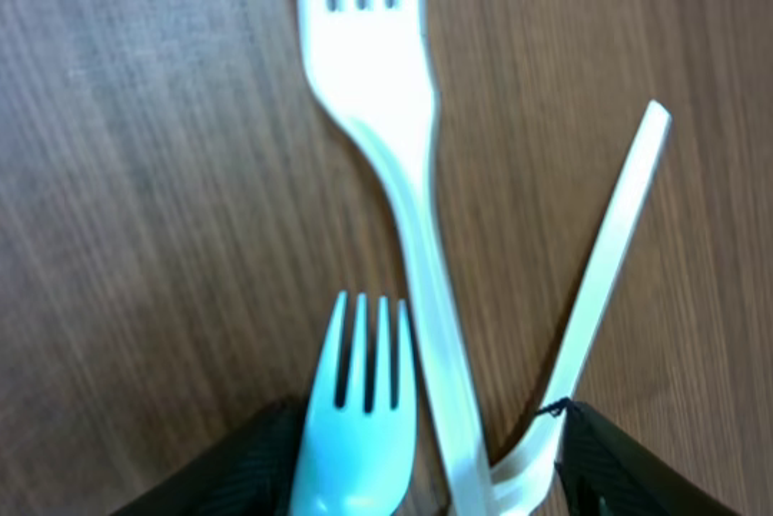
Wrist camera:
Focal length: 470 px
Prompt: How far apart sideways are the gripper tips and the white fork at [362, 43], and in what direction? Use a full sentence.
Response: With respect to the gripper tips, the lateral displacement of the white fork at [362, 43] is 1.4 cm to the left.

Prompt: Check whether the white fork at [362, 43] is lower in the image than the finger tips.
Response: No.

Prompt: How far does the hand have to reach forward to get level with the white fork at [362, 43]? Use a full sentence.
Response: The forward distance from the fingertips along the approach axis to the white fork at [362, 43] is 3.7 cm.

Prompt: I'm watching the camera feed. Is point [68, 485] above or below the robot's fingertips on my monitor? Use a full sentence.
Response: Point [68, 485] appears below the robot's fingertips in the image.

